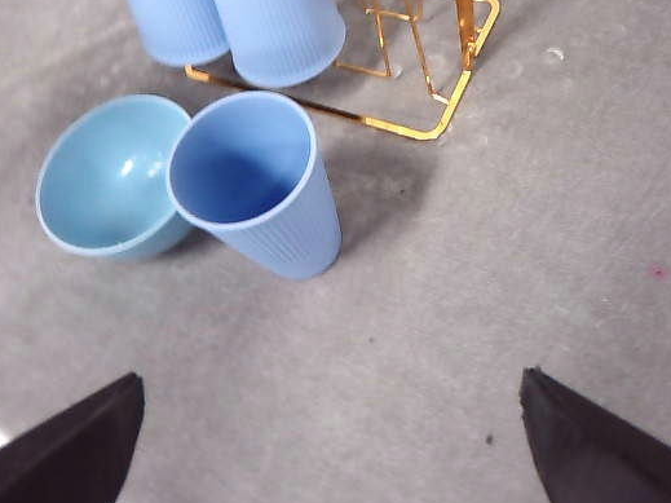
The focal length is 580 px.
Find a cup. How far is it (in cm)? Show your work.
Position in the image: (246, 171)
Edge pixels: (187, 129), (338, 219)
Span in pixels = sqrt((338 - 187)^2 + (219 - 129)^2) = 176 px
Real span: about 9.9 cm
Distance = focal length * real span / span in pixels = 580 * 9.9 / 176 = 32.6 cm
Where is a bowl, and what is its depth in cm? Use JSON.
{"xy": [105, 206], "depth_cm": 42.7}
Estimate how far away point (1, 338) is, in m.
0.424
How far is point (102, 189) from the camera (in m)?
0.429
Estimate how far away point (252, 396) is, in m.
0.358
